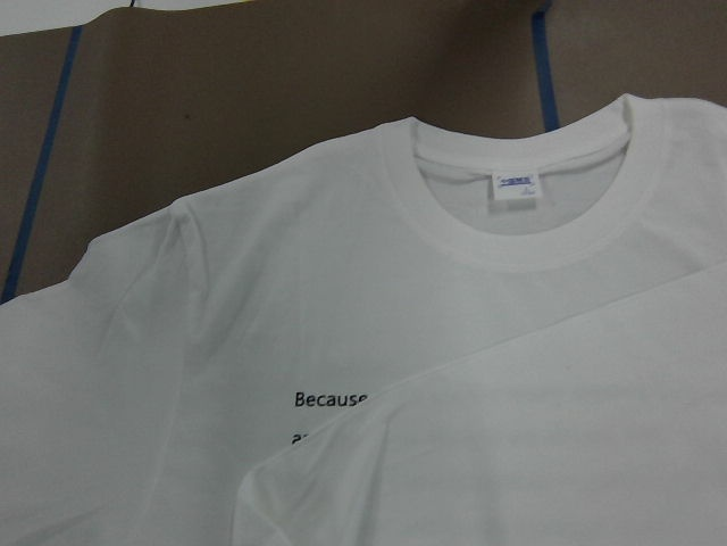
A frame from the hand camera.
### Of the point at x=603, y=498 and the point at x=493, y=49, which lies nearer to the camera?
the point at x=603, y=498

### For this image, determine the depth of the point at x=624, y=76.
375 millimeters

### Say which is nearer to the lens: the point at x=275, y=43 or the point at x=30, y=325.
the point at x=30, y=325

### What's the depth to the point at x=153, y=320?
356 millimeters

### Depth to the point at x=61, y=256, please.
390 millimeters

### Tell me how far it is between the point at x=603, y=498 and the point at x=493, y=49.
316 millimeters

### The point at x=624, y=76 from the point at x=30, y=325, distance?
458 millimeters

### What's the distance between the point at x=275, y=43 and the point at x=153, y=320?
246 millimeters

